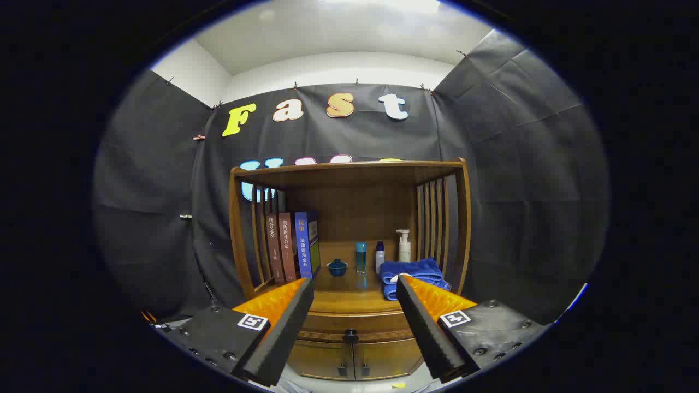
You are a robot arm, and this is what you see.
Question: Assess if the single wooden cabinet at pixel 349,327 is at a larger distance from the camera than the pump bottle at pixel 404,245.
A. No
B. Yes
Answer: A

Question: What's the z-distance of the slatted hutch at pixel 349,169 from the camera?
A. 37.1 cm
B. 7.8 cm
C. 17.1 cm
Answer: A

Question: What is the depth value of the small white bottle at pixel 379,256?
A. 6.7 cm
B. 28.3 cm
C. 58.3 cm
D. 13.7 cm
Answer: C

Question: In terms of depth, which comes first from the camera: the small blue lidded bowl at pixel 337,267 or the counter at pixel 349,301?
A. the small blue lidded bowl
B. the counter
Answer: B

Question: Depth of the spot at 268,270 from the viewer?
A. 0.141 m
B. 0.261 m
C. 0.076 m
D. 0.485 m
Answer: D

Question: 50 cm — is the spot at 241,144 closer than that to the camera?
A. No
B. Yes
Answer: A

